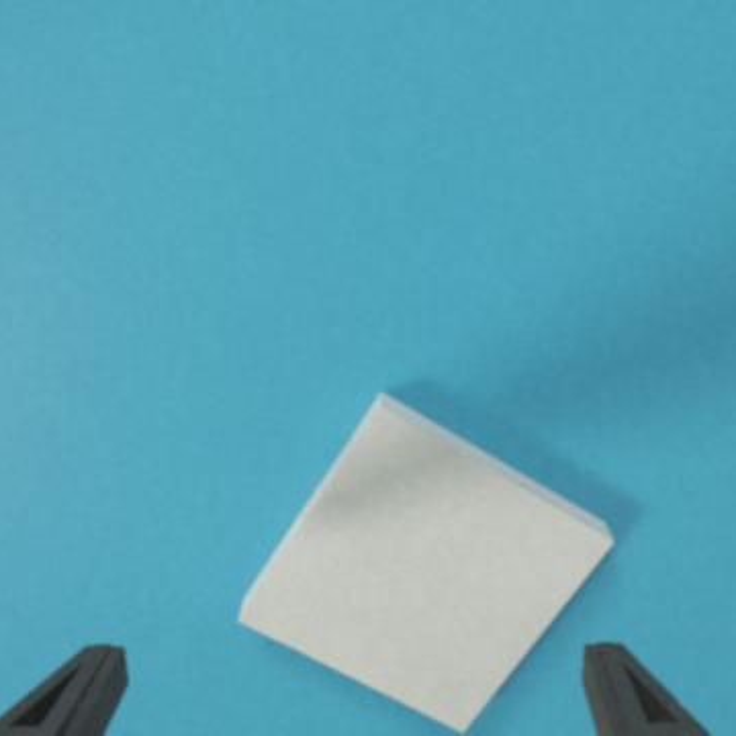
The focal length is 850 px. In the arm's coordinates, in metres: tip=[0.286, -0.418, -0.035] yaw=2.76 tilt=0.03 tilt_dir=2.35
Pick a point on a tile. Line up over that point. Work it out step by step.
Tile: pixel (424, 567)
Where the gripper would land: (360, 561)
Offset right in the picture ≈ 0.013 m
Offset up in the picture ≈ -0.001 m
Picture right, in the arm's axes = (cos(yaw), sin(yaw)) = (cos(2.76), sin(2.76)) = (-0.928, 0.372)
Picture up, in the arm's axes = (-sin(yaw), cos(yaw)) = (-0.372, -0.928)
Move = offset right × picture right + offset up × picture up = 0.013 × (-0.928, 0.372) + (-0.001) × (-0.372, -0.928) = (-0.012, 0.006) m
Goal = tip + move = (0.286, -0.418) + (-0.012, 0.006) = (0.274, -0.412) m
Length of the move = √((-0.012)² + 0.006²) = 0.013 m
Lined up before moving (within 0.02 m)? 0.013 < 0.02, so yes
